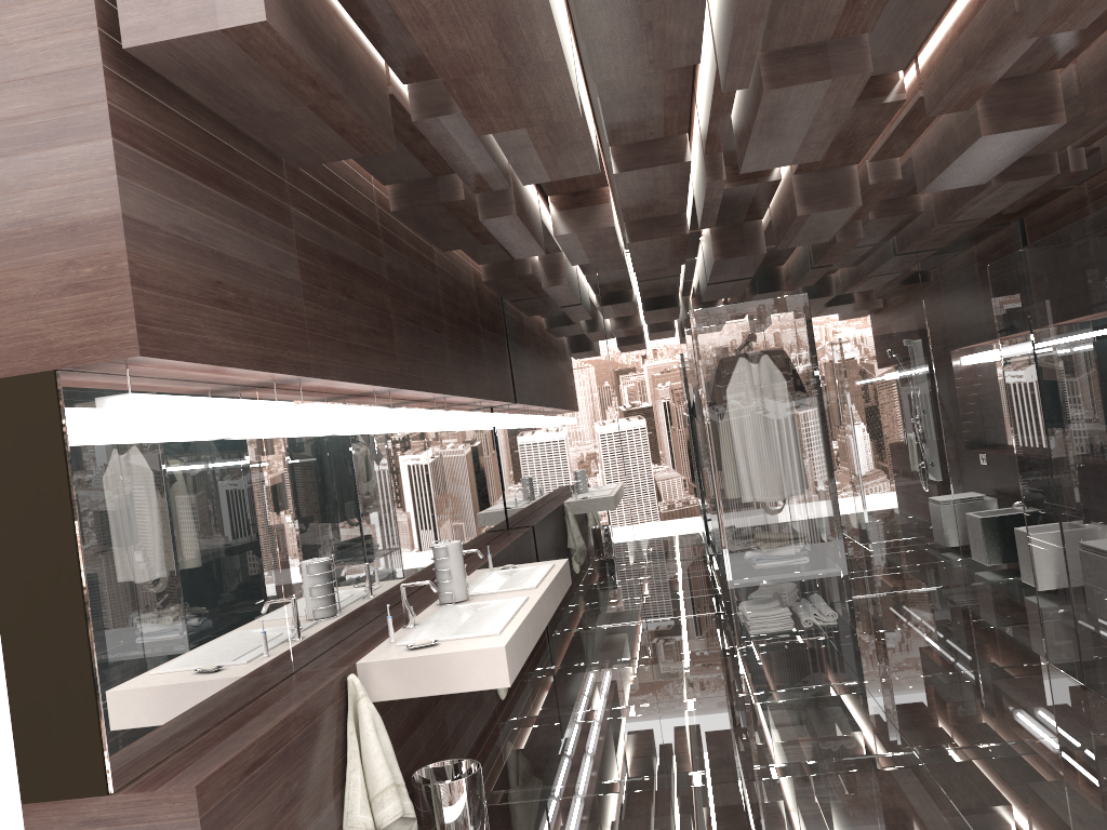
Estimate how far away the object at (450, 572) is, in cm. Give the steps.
Edge pixels: (445, 541), (454, 603)
True size ≈ 26.3 cm
Size in pixels = sqrt((454 - 445)^2 + (603 - 541)^2) = 63 px
Focal length ≈ 960 px
Depth = focal length * true size / size in pixels = 960 * 26.3 / 63 = 400.8 cm
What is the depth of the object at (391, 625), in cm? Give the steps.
Edge pixels: (388, 604), (392, 643)
True size ≈ 13.7 cm
Size in pixels = sqrt((392 - 388)^2 + (643 - 604)^2) = 39 px
Depth = focal length * true size / size in pixels = 960 * 13.7 / 39 = 337.2 cm
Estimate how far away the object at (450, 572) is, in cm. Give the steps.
Edge pixels: (446, 541), (454, 603)
True size ≈ 26.3 cm
Size in pixels = sqrt((454 - 446)^2 + (603 - 541)^2) = 63 px
Depth = focal length * true size / size in pixels = 960 * 26.3 / 63 = 400.8 cm
